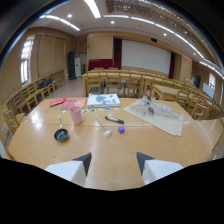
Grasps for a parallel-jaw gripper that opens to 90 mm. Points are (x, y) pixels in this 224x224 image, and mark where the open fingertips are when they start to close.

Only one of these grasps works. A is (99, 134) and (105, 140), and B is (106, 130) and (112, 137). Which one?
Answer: B

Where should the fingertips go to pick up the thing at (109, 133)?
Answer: [[100, 136], [113, 132]]

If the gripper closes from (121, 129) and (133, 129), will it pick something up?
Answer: No

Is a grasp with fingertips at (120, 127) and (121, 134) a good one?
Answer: Yes

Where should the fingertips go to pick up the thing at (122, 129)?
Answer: [[114, 130], [127, 129]]

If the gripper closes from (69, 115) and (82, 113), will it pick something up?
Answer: Yes

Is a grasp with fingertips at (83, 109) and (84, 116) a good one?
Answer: No

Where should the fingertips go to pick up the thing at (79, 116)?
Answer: [[70, 117], [83, 112]]

